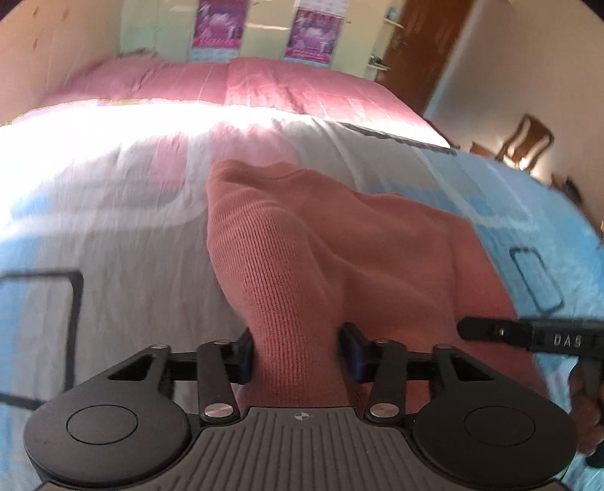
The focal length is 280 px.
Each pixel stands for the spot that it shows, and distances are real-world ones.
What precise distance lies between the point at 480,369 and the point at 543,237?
474mm

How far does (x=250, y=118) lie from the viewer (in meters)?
0.315

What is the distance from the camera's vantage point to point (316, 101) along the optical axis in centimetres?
100.3

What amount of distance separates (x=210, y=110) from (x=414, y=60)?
3.362m

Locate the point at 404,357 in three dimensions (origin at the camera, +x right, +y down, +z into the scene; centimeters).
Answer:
(3.3, 3.2, 8.5)

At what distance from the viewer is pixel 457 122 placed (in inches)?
107.44

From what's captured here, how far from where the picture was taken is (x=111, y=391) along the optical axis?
2.19 inches

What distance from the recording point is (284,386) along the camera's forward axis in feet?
0.317

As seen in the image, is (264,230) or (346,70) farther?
(346,70)

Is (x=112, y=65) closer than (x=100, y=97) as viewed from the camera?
No

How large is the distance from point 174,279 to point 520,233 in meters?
0.444

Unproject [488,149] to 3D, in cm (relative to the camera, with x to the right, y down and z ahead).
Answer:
(197.4, -120.1, 236.0)

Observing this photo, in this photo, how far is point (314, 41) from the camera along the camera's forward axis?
1823 mm

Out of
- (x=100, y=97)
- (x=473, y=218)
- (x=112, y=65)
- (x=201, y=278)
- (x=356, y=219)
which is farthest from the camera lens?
(x=112, y=65)

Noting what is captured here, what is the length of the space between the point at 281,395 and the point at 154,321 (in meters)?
0.091

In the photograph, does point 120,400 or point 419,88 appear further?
point 419,88

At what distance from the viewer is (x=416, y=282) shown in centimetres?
18.0

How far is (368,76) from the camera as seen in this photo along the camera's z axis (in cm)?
238.4

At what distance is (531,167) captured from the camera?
1865 millimetres

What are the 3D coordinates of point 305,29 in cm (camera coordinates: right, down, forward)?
(0.3, -190.9, 171.4)

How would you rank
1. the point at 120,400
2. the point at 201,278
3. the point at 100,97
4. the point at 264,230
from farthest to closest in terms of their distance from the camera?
the point at 100,97 > the point at 201,278 > the point at 264,230 > the point at 120,400

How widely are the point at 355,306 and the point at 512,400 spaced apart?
0.340 feet

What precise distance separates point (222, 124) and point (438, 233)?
263 mm
